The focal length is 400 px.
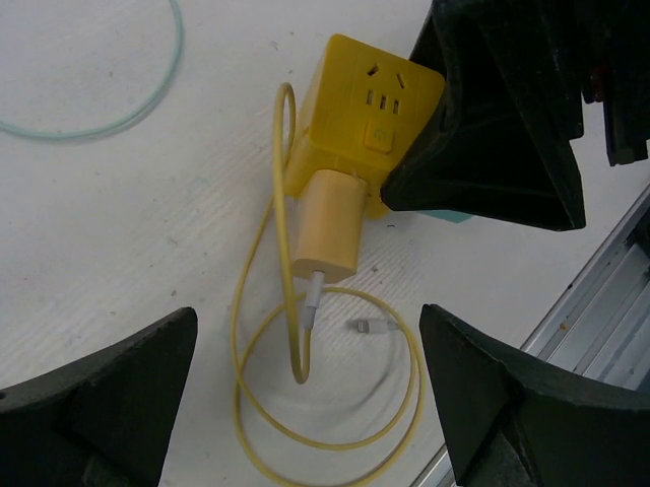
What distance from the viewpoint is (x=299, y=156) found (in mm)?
175

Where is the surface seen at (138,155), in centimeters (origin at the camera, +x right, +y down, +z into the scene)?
(-11.2, -5.3, 22.9)

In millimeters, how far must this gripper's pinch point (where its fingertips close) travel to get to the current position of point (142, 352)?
61

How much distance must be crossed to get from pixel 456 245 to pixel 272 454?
0.178m

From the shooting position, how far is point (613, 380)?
29.1 centimetres

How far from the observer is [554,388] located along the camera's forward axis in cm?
7.3

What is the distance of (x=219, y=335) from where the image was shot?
0.229 m

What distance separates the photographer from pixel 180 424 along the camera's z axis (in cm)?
21.8

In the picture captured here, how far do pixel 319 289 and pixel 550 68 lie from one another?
0.119 metres

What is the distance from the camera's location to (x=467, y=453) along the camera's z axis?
0.103 m

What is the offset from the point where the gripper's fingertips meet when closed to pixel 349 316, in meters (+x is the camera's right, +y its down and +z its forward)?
(0.020, 0.019, 0.102)

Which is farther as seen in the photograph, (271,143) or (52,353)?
(271,143)

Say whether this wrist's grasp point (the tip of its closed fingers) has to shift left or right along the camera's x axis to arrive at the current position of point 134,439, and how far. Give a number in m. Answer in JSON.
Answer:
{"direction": "left", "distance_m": 0.041}

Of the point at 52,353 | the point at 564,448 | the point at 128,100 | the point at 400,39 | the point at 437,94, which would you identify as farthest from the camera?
the point at 400,39

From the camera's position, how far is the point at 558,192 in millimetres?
117

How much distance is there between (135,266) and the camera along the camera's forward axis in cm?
22.2

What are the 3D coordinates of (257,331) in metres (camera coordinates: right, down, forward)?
(-0.044, 0.050, 0.234)

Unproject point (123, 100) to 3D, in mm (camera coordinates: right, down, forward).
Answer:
(-122, -86, 230)

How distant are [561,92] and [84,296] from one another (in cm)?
23.2

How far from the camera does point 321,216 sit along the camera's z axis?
0.541 feet

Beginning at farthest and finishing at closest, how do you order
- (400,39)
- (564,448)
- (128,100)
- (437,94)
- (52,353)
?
1. (400,39)
2. (128,100)
3. (52,353)
4. (437,94)
5. (564,448)

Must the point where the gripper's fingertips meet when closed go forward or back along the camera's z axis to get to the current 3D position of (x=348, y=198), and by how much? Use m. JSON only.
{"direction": "forward", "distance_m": 0.021}

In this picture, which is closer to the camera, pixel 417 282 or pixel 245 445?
pixel 245 445

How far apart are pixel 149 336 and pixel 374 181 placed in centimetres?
10.9

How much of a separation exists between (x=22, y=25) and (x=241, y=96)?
0.406 ft

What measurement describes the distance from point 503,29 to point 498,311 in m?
0.239
